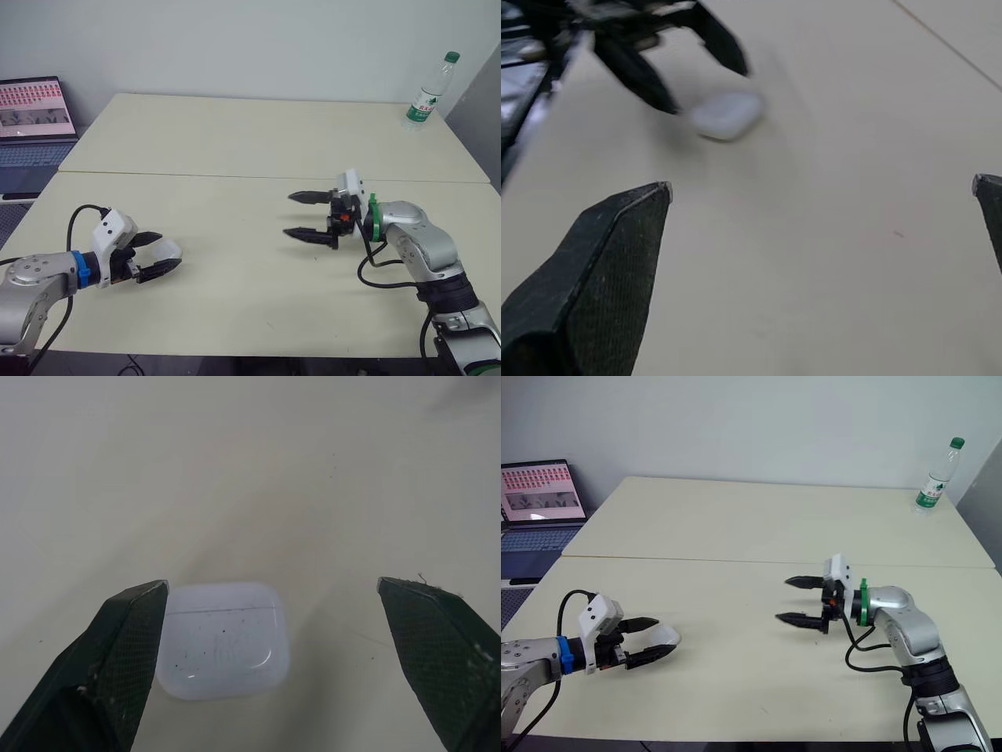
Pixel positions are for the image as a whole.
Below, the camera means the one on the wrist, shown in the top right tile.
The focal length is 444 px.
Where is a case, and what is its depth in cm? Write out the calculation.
Position in the image: (727, 113)
Edge pixels: (698, 133), (760, 96)
Size in the image = sqrt((760 - 698)**2 + (133 - 96)**2) = 72 px
Physical size ~ 6.1 cm
Depth = focal length * physical size / size in the image = 444 * 6.1 / 72 = 37.6 cm
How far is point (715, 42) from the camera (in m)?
0.356
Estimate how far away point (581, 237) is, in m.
0.070
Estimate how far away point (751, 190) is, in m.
0.296
